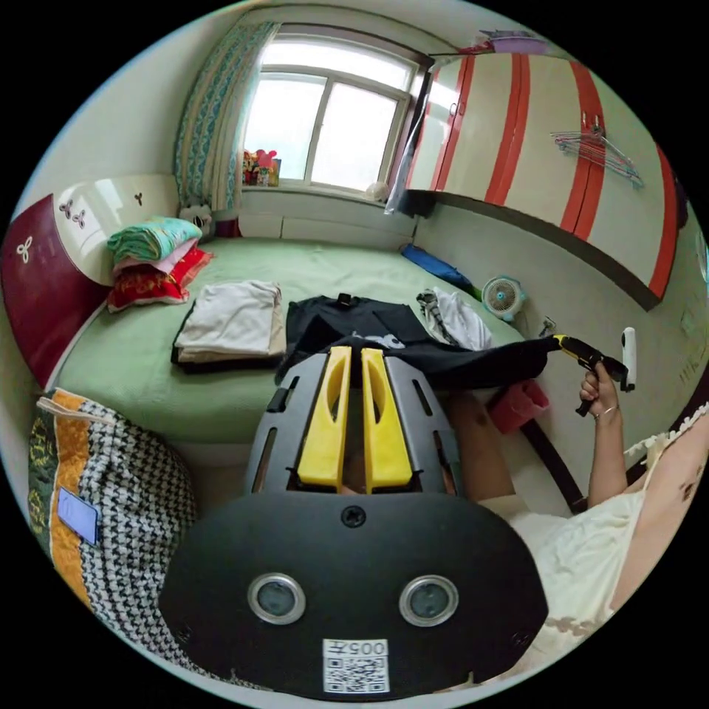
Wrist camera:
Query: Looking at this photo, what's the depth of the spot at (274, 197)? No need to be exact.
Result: roughly 1.5 m
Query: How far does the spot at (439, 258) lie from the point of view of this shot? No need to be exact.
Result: roughly 2.0 m
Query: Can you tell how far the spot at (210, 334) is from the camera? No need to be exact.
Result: roughly 0.5 m
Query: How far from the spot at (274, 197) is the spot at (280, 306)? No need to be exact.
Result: roughly 1.6 m
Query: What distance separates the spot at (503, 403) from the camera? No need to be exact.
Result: roughly 1.1 m
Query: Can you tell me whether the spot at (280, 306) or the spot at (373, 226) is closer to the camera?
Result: the spot at (280, 306)
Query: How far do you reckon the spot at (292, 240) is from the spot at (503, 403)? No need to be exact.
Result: roughly 2.2 m
